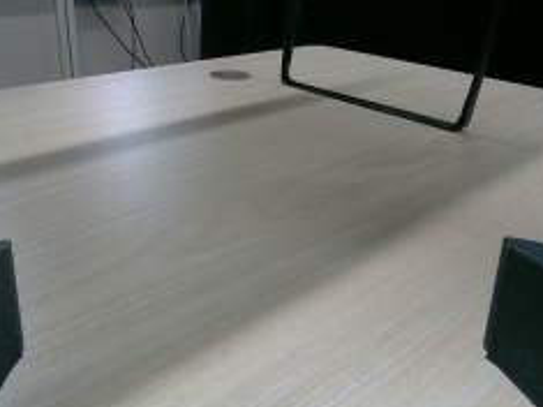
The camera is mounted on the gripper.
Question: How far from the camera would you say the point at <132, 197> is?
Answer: It's roughly 28.8 cm from the lens.

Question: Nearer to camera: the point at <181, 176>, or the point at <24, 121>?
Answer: Going with the point at <181, 176>.

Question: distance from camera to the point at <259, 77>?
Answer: The point at <259, 77> sits about 58.3 cm away.

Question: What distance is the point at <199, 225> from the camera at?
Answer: Looks like 26.7 cm.

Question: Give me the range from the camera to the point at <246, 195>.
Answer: About 30.4 cm from the camera.

